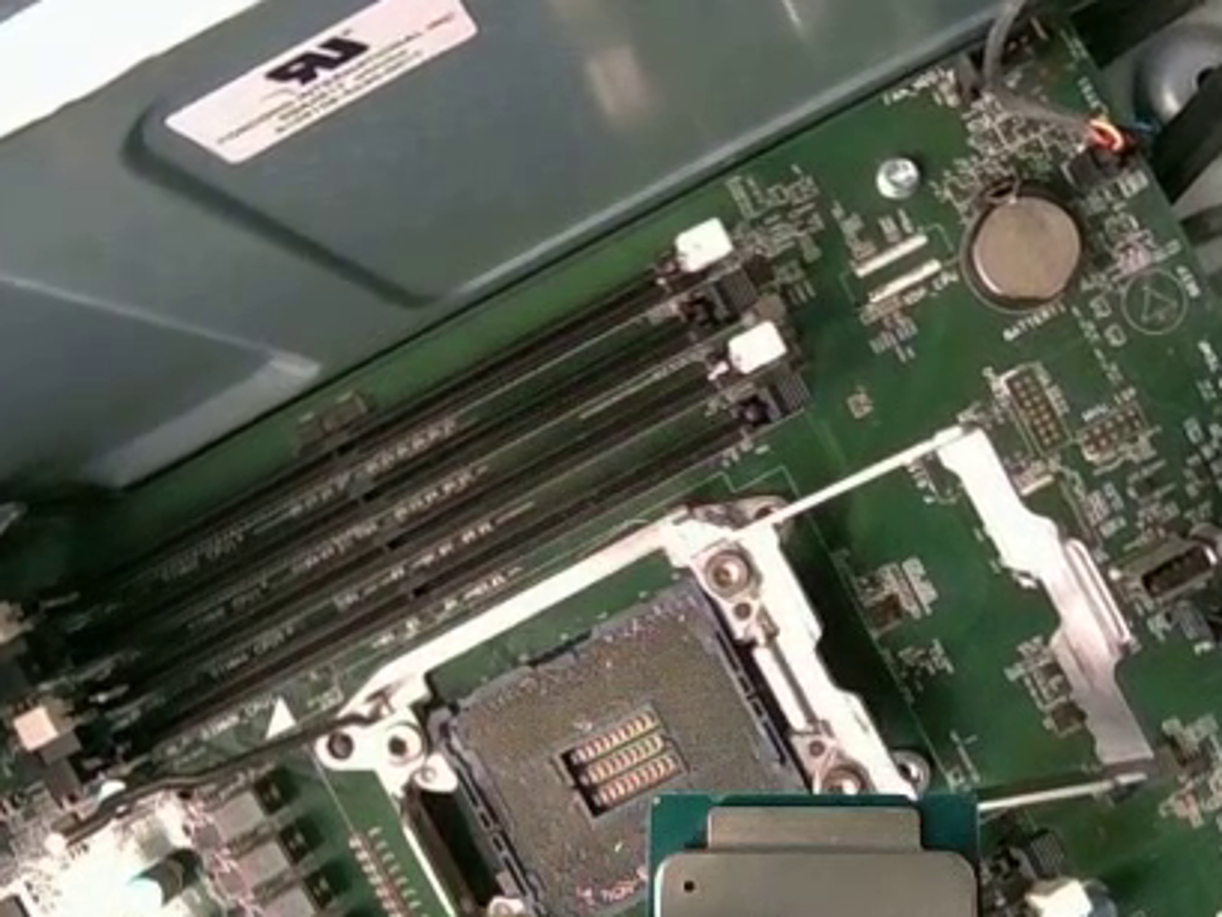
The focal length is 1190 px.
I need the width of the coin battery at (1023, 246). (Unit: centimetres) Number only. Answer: 2.1
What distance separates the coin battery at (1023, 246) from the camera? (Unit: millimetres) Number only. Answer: 221
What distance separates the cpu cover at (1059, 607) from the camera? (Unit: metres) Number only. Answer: 0.226
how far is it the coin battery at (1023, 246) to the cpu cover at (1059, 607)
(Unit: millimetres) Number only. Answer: 69
